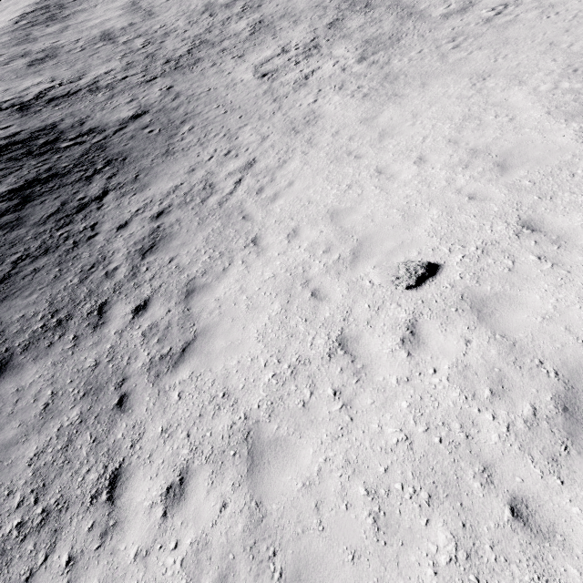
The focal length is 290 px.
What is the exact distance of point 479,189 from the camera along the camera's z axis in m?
6.60

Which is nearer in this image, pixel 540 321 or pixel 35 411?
pixel 540 321

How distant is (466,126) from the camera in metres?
8.55

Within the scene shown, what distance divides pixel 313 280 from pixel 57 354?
5.69m

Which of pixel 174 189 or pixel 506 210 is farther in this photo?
pixel 174 189

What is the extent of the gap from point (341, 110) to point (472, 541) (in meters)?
14.0

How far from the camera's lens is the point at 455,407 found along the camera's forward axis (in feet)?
12.7

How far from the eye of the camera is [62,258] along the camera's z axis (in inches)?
337

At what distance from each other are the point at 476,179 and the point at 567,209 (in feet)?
6.36

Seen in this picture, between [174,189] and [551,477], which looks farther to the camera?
[174,189]

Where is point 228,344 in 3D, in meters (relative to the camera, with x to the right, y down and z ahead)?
(-1.23, 1.04, 5.68)

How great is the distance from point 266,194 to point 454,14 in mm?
18039

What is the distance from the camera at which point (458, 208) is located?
21.0 ft

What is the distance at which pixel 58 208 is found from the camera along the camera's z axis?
10586mm

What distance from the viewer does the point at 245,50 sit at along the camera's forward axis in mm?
22641

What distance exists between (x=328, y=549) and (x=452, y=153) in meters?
9.00

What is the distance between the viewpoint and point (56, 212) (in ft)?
34.1

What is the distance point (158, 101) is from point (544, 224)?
67.3 ft

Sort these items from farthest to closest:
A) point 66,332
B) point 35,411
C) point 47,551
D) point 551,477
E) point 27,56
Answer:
point 27,56, point 66,332, point 35,411, point 47,551, point 551,477

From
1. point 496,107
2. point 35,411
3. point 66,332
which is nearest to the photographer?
point 35,411

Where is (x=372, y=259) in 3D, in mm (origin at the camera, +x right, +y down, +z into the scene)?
(1718, -689, 6211)

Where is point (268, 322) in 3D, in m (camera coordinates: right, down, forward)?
(-0.46, 0.61, 5.83)

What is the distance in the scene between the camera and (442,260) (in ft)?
18.4
